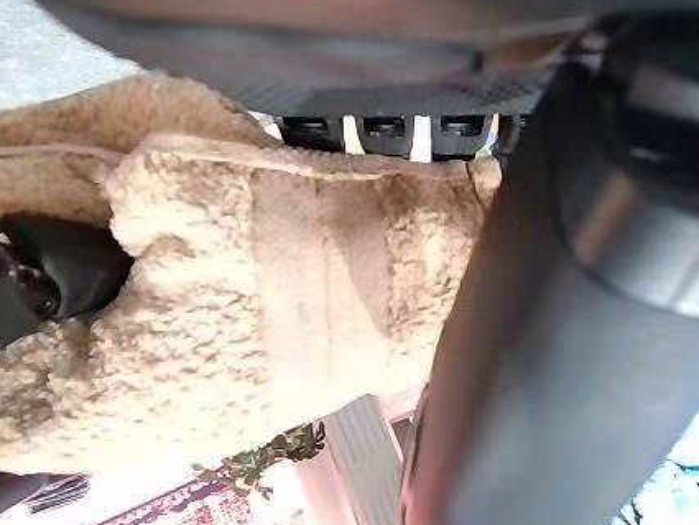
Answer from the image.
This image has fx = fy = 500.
Q1. Tell me which of point (x=428, y=492) and point (x=490, y=293) is more distant from the lens.
A1. Point (x=428, y=492)

Q2. What's the z-distance of point (x=673, y=168) from the camera?
A2. 5 cm

Q3. What's the camera's distance to point (x=152, y=38)?
A3. 6 cm

Q4. What is the distance between the camera and point (x=650, y=111)?
A4. 5 cm

Q5. Estimate how far point (x=666, y=371) lies from point (x=490, y=293) in the physical scene.
A5. 2 cm

Q6. what is distance of point (x=550, y=65) to the camera
A6. 6 cm

Q7. is point (x=666, y=371) closer than 10 cm to the camera
A7. Yes

